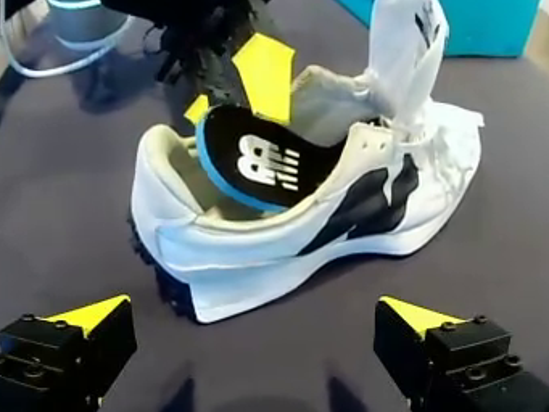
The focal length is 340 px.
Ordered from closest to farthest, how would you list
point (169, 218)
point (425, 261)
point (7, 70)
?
point (169, 218), point (425, 261), point (7, 70)

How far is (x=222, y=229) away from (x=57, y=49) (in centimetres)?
55.1

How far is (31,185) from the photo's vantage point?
281 mm

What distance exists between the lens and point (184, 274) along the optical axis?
0.598 ft

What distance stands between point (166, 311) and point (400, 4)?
9.62 inches

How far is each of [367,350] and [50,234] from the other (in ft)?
0.883

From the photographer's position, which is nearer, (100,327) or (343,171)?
(100,327)

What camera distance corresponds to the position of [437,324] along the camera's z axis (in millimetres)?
87

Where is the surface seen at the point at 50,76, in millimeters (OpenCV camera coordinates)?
(-342, -193, 408)

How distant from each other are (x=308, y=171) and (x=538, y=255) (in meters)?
0.244

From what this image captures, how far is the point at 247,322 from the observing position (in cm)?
21.6

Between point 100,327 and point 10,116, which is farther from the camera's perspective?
point 10,116

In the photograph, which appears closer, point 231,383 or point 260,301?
point 231,383

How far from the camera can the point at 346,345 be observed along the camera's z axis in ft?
0.679

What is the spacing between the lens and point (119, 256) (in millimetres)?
241

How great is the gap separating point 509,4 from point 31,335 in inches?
24.90

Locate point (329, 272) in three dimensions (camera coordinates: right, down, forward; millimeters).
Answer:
(39, 48, 239)

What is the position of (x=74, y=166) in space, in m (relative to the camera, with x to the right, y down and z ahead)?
(-0.200, -0.037, 0.297)

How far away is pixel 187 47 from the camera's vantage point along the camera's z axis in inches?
8.24

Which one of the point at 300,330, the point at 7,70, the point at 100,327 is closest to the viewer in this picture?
the point at 100,327

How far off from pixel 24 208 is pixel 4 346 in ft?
0.886

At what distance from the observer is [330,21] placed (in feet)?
1.608

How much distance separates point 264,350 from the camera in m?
0.205
